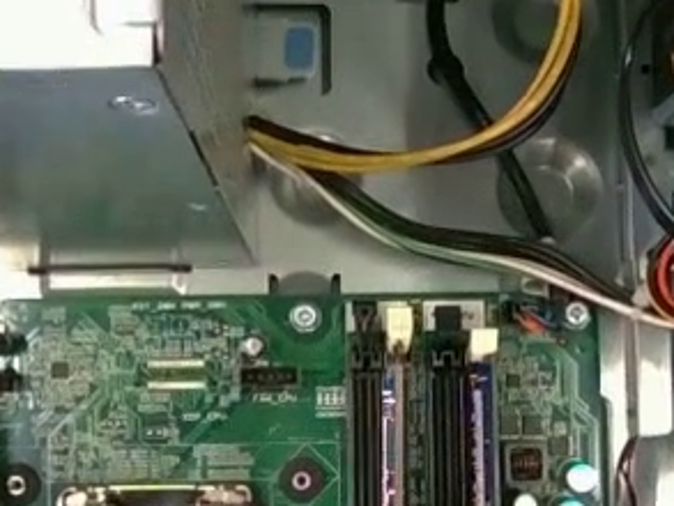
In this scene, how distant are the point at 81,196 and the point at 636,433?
6.28 inches

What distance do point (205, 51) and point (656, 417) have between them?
0.163 meters

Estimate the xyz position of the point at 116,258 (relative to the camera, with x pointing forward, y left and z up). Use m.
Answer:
(0.240, 0.058, -0.002)

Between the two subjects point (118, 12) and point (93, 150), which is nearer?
point (118, 12)

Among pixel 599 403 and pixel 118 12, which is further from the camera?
pixel 599 403

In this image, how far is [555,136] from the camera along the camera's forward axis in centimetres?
26.5

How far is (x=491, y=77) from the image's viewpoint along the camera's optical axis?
0.876ft

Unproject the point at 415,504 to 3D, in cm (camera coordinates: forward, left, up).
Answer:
(22.7, -2.0, -6.4)

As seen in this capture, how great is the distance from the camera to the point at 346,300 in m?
0.244

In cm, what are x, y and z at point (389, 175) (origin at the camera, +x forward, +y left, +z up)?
(26.1, -1.5, 2.1)

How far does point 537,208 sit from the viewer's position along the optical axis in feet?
0.838

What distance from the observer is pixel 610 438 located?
24.7 centimetres

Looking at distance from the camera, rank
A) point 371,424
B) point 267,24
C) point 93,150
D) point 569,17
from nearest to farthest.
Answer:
point 93,150
point 569,17
point 371,424
point 267,24

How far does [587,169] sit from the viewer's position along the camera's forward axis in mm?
263

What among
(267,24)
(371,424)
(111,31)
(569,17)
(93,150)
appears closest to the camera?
(111,31)

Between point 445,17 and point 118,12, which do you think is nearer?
point 118,12

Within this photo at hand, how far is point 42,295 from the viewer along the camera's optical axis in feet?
0.810

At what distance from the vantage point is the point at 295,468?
0.236 metres

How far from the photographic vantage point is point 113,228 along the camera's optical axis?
200 millimetres

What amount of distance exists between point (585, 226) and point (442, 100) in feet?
0.177

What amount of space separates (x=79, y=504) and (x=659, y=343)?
0.161m

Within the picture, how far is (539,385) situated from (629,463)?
0.114ft

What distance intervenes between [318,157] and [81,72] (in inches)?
4.87
